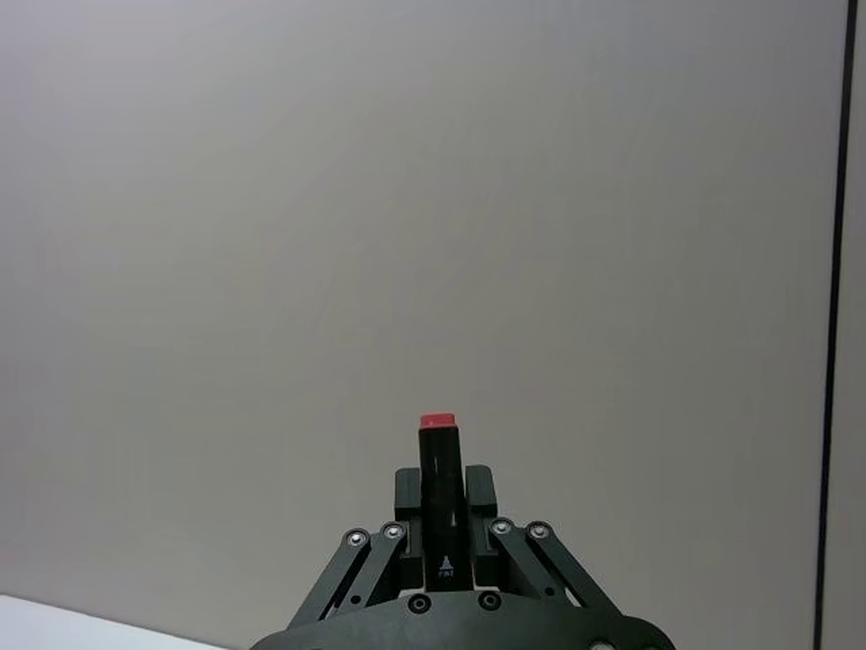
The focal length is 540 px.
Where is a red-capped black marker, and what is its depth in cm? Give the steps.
Position in the image: (443, 497)
Edge pixels: (423, 503), (464, 500)
Size in pixels = sqrt((464 - 423)**2 + (503 - 500)**2) = 41 px
Real size ~ 1.2 cm
Distance = focal length * real size / size in pixels = 540 * 1.2 / 41 = 15.8 cm
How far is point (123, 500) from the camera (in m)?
0.518
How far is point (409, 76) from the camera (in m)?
0.344
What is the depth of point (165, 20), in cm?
39.7
